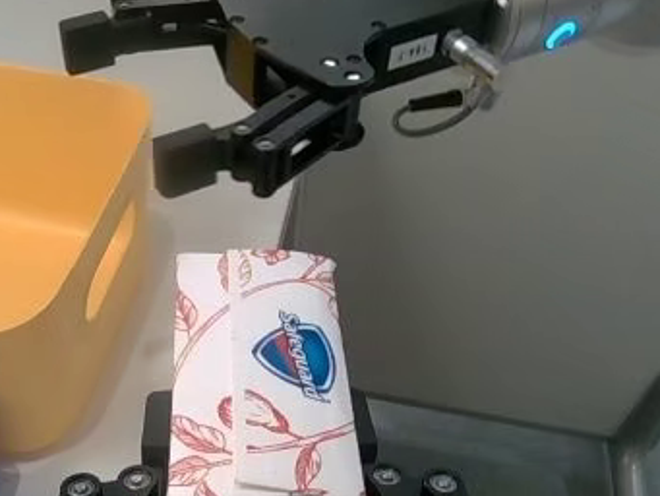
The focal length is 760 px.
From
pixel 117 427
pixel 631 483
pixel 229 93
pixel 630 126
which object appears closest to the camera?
pixel 117 427

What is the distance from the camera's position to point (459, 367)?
43.45 inches

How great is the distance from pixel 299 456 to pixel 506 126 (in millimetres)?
735

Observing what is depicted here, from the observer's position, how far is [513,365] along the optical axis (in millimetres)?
1092

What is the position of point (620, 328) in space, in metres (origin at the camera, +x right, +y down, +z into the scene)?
(0.367, 0.105, 1.018)

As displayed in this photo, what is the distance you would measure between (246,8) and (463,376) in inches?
36.53

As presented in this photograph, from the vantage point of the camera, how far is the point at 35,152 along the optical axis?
1.490 feet

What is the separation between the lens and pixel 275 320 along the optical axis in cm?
15.6

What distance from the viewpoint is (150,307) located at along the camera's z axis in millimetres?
473

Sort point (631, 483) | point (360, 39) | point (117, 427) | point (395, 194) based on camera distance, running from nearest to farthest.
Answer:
point (360, 39)
point (117, 427)
point (395, 194)
point (631, 483)

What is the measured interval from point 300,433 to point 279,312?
0.03 m

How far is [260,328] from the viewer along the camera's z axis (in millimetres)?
154

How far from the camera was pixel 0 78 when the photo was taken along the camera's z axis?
1.382ft

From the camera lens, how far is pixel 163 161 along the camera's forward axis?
0.21 meters

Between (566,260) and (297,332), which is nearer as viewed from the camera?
(297,332)

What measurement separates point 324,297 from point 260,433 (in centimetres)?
3.5

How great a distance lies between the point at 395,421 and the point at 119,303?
833 millimetres

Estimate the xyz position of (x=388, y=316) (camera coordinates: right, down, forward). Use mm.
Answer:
(77, 94, 1050)

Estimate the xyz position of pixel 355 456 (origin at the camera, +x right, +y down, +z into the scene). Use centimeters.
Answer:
(0.5, 3.9, 14.3)

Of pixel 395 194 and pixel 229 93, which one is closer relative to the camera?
pixel 229 93

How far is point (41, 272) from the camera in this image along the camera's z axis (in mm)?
464

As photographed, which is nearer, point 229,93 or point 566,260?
point 229,93
